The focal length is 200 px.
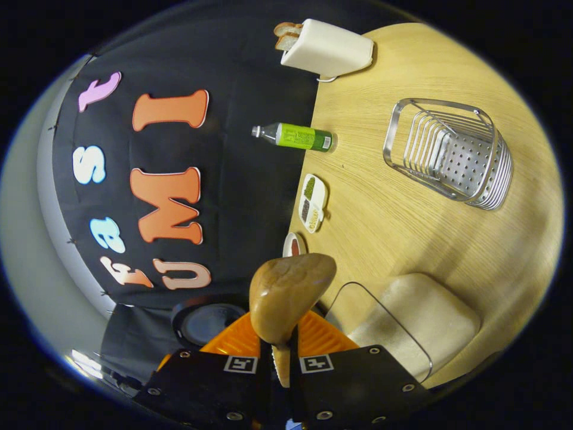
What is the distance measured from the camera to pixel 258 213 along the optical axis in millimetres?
788

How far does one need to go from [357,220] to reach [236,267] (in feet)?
2.398

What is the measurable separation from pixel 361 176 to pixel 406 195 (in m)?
0.127

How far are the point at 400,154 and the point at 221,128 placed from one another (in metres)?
0.578

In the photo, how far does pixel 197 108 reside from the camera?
1.717 ft

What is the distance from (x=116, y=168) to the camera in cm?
52.7

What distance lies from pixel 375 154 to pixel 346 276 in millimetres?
290

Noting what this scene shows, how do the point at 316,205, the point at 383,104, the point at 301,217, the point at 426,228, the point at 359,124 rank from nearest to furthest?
the point at 426,228 < the point at 383,104 < the point at 359,124 < the point at 316,205 < the point at 301,217

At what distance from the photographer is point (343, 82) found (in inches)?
14.33

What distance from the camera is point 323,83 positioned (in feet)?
1.561

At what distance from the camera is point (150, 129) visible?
50.8 cm

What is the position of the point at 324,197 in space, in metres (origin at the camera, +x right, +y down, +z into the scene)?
(0.101, -0.050, 0.492)

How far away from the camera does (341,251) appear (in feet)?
1.381

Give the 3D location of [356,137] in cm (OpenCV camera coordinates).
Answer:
(15.1, -18.8, 35.8)

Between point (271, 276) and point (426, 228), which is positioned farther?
point (426, 228)

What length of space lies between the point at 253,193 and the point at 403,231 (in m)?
0.593

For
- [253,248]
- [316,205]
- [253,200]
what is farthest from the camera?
[253,248]

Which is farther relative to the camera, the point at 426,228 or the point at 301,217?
the point at 301,217

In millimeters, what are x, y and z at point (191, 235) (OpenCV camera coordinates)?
(-411, 101, 759)

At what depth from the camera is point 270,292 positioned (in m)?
0.077

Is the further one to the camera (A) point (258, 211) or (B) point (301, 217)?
(A) point (258, 211)

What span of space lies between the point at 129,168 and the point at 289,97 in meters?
0.685

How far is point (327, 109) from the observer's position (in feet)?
1.560
